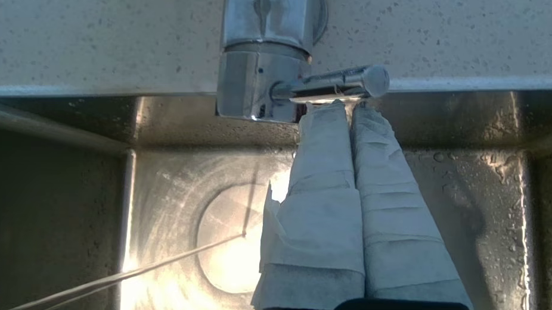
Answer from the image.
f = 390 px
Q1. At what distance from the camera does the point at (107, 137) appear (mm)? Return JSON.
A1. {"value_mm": 451}

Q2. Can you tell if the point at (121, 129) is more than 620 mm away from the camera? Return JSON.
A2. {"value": false}

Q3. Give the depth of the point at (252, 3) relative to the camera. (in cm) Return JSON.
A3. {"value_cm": 21.1}

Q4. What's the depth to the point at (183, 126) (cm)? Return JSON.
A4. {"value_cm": 38.8}

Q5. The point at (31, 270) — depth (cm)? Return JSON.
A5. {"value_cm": 37.5}

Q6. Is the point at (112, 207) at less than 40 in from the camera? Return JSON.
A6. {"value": true}

